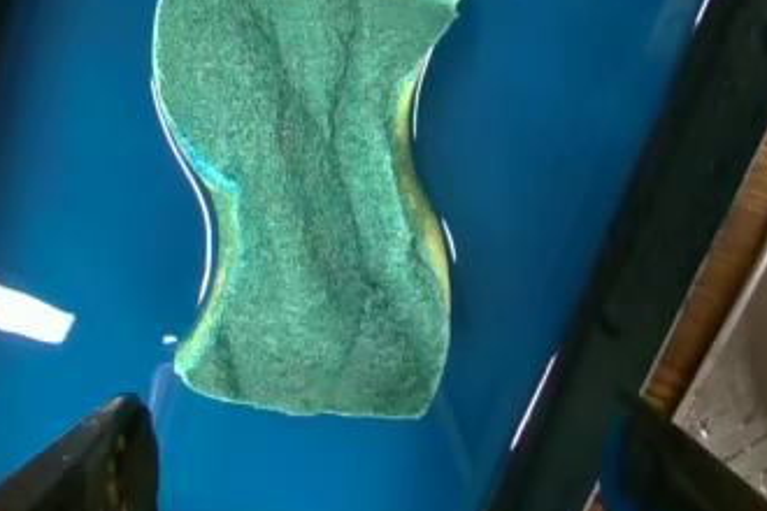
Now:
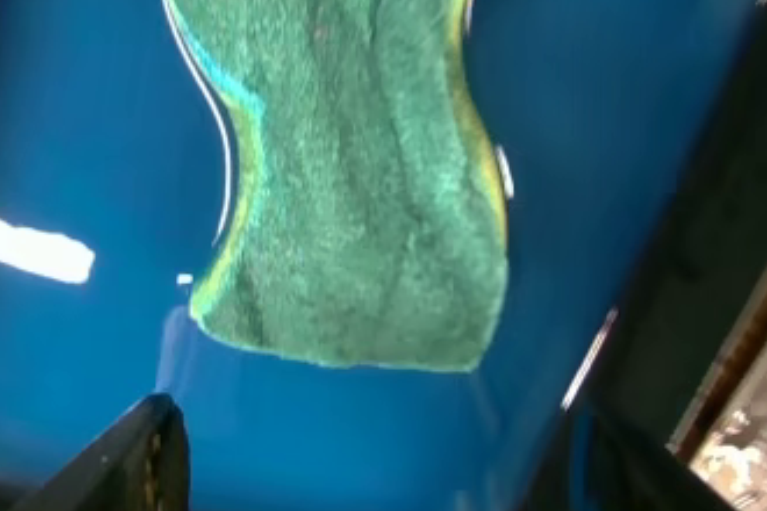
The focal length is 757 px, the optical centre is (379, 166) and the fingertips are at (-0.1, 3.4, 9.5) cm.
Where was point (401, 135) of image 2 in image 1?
[356, 214]
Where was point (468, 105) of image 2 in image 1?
[415, 187]
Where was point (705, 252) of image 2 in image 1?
[623, 311]
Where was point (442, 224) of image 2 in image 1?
[393, 290]
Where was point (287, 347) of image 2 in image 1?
[259, 398]
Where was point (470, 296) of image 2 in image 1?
[419, 352]
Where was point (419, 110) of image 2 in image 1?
[371, 194]
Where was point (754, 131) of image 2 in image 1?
[660, 207]
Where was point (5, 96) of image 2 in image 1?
[17, 182]
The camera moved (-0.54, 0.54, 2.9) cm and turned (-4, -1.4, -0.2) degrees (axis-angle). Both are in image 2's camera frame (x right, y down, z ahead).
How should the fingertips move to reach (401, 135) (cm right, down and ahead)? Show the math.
In image 1: (356, 214)
Lens distortion: small
Without the rotation = (356, 214) rotated by (4, 1.4, 0.2) degrees = (374, 161)
Shift in x = 374 - 401 = -27 px
Pixels from centre = 374 - 379 = -5 px
Depth = (focal length * move right - pixels from centre * move ahead) / shift = (757 * (-0.54) - (-5) * 2.9) / (-27) = (-408.78 - (-14.5)) / (-27) = -394.28 / (-27) = 14.6 cm
Right of the camera = (x - centre x) * depth / focal length = (401 - 379) * 14.6 / 757 = 0.4 cm
Down from the camera = (y - centre y) * depth / focal length = (135 - 166) * 14.6 / 757 = -0.6 cm
Offset = (right, down, depth) - fingertips = (0.4, -0.6, 14.6) - (-0.1, 3.4, 9.5) = (0.5, -4.0, 5.1) cm
Between the fingers? no
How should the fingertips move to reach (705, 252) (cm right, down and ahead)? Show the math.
In image 1: (623, 311)
Lens distortion: small
Without the rotation = (623, 311) rotated by (4, 1.4, 0.2) degrees = (640, 259)
Shift in x = 640 - 705 = -65 px
Pixels from centre = 640 - 379 = 261 px
Depth = (focal length * move right - pixels from centre * move ahead) / shift = (757 * (-0.54) - 261 * 2.9) / (-65) = (-408.78 - 756.9) / (-65) = -1165.68 / (-65) = 17.9 cm
Right of the camera = (x - centre x) * depth / focal length = (705 - 379) * 17.9 / 757 = 7.7 cm
Down from the camera = (y - centre y) * depth / focal length = (252 - 166) * 17.9 / 757 = 2.0 cm
Offset = (right, down, depth) - fingertips = (7.7, 2.0, 17.9) - (-0.1, 3.4, 9.5) = (7.8, -1.4, 8.4) cm
Between the fingers? no
